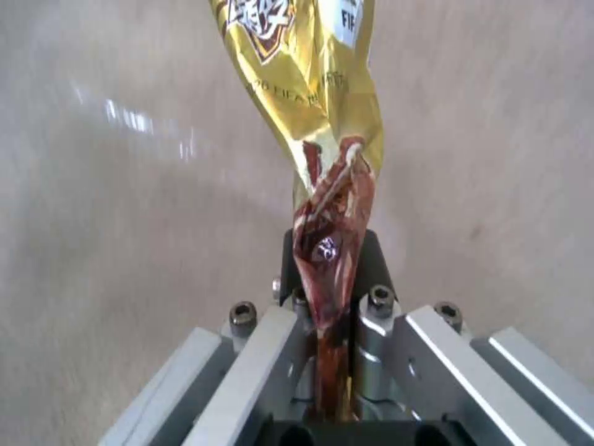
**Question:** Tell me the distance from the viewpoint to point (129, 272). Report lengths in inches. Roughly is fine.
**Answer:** 14 inches

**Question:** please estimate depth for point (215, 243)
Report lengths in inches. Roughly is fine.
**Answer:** 14 inches

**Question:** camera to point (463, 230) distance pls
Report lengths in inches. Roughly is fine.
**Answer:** 13 inches

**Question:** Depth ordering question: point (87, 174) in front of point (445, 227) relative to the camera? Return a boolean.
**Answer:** False

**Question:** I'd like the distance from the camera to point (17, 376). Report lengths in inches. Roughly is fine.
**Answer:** 13 inches

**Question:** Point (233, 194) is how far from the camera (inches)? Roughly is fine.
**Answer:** 15 inches

